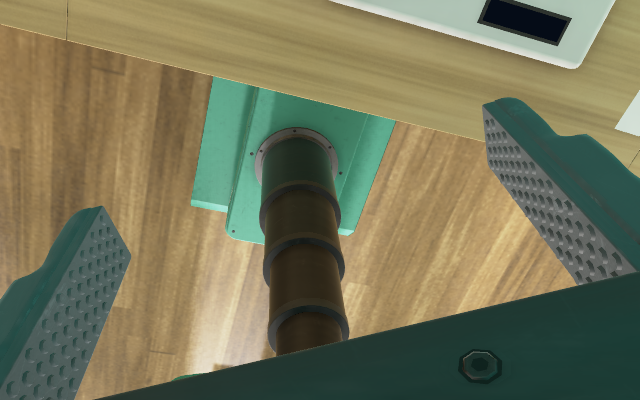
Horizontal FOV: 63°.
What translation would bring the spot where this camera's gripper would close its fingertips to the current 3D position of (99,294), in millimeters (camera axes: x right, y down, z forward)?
(-51, 29, -17)

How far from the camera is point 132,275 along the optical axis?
166.6 cm

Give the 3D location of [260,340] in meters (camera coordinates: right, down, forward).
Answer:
(-0.213, 0.502, 1.859)

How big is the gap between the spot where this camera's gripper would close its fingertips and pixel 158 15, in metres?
0.336

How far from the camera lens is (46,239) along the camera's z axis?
1.572 meters

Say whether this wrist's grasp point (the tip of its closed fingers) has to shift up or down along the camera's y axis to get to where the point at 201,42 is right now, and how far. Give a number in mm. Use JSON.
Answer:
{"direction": "up", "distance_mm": 129}

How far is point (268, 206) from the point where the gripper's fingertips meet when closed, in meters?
0.867

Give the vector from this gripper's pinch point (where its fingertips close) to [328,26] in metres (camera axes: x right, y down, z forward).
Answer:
(0.014, -0.143, 0.289)

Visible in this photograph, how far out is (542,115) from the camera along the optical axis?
0.500 meters

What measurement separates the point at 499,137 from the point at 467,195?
1.520 m

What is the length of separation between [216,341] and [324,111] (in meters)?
1.047

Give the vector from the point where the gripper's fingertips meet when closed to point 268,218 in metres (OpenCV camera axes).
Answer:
(-0.090, 0.039, 0.827)

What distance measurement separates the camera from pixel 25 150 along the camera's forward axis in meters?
1.417

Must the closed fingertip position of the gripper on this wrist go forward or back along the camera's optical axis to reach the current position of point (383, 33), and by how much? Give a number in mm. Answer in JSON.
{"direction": "forward", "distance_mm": 296}

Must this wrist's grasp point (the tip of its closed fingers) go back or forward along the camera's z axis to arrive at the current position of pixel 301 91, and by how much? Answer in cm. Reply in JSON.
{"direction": "forward", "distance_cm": 31.8}

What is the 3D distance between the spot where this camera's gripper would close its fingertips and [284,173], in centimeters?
89.4

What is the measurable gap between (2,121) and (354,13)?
1273mm

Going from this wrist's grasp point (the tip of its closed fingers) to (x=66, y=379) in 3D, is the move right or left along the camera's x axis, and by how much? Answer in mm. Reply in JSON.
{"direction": "left", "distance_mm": 49}

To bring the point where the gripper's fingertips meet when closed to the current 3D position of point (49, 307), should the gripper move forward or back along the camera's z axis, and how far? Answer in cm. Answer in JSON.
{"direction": "back", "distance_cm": 3.7}

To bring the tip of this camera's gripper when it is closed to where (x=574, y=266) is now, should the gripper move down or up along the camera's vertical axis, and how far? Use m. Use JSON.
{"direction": "down", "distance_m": 0.018}
